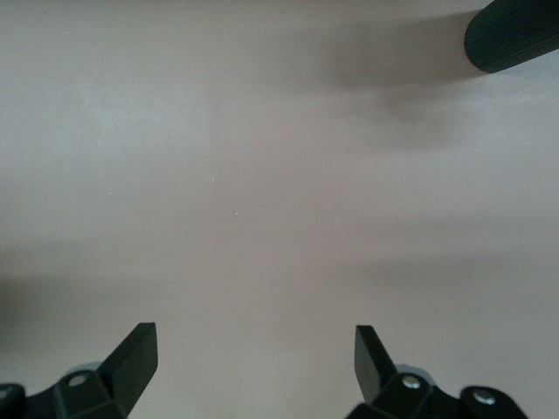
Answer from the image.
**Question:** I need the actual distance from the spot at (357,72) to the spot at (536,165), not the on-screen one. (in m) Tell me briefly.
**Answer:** The estimated distance from the spot at (536,165) to the spot at (357,72) is 0.328 m.

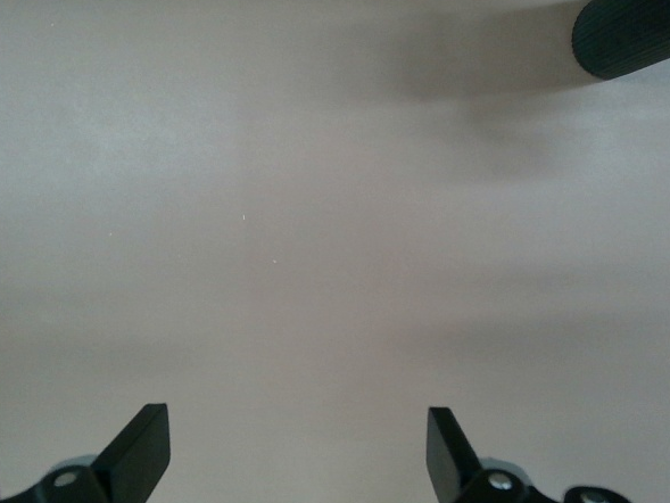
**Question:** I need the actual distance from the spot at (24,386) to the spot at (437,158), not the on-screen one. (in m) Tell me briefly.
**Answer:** The estimated distance from the spot at (437,158) to the spot at (24,386) is 0.630 m.

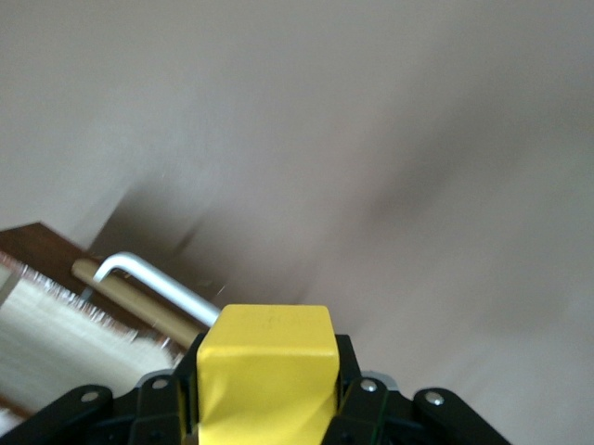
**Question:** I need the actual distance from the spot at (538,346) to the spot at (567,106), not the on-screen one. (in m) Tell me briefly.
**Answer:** The estimated distance from the spot at (567,106) to the spot at (538,346) is 0.343 m.

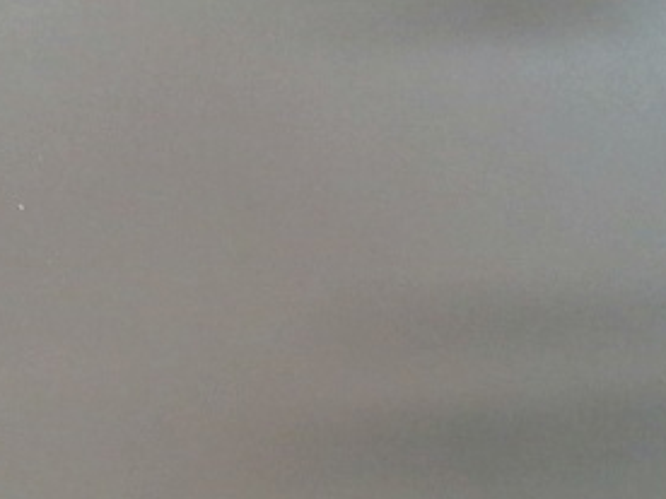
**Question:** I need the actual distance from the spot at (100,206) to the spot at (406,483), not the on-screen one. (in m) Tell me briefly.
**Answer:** The estimated distance from the spot at (406,483) to the spot at (100,206) is 0.262 m.

